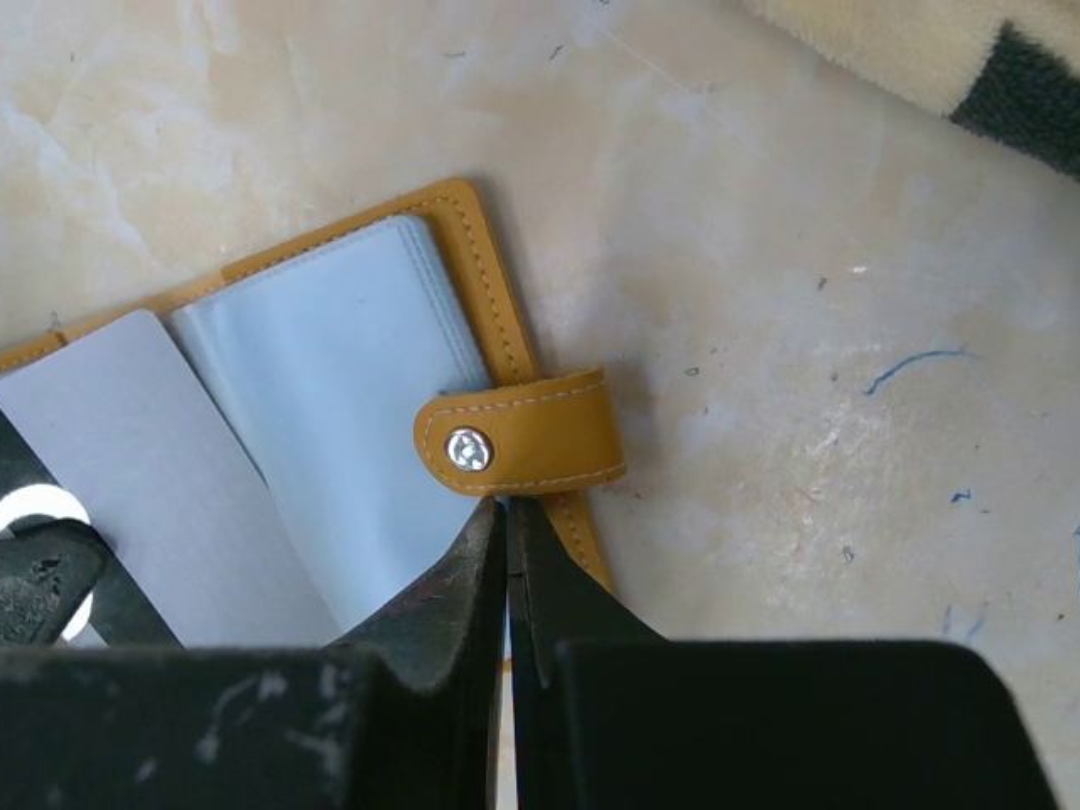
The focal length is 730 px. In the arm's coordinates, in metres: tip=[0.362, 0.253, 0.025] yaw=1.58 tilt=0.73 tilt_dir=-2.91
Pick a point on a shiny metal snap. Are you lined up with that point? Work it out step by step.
Shiny metal snap: pixel (468, 446)
Going straight down, the gripper lands at: (518, 499)
Offset right in the picture ≈ -0.006 m
Offset up in the picture ≈ 0.015 m
Picture right, in the arm's axes = (cos(yaw), sin(yaw)) = (cos(1.58), sin(1.58)) = (-0.009, 1.000)
Picture up, in the arm's axes = (-sin(yaw), cos(yaw)) = (-1.000, -0.009)
Move = offset right · picture right + offset up · picture up = -0.006 · (-0.009, 1.000) + 0.015 · (-1.000, -0.009) = (-0.015, -0.006) m
New position = tip + move = (0.362, 0.253) + (-0.015, -0.006) = (0.347, 0.247) m
Distance to move = √((-0.015)² + (-0.006)²) = 0.016 m
Lined up (within 0.02 m)? 0.016 < 0.02, so yes
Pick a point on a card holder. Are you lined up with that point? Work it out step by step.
Card holder: pixel (442, 206)
Going straight down, the gripper lands at: (518, 499)
Offset right in the picture ≈ -0.013 m
Offset up in the picture ≈ 0.060 m
Picture right, in the arm's axes = (cos(yaw), sin(yaw)) = (cos(1.58), sin(1.58)) = (-0.009, 1.000)
Picture up, in the arm's axes = (-sin(yaw), cos(yaw)) = (-1.000, -0.009)
Move = offset right · picture right + offset up · picture up = -0.013 · (-0.009, 1.000) + 0.060 · (-1.000, -0.009) = (-0.060, -0.014) m
New position = tip + move = (0.362, 0.253) + (-0.060, -0.014) = (0.302, 0.239) m
Distance to move = √((-0.060)² + (-0.014)²) = 0.062 m
Lined up (within 0.02 m)? 0.062 ≥ 0.02, so no
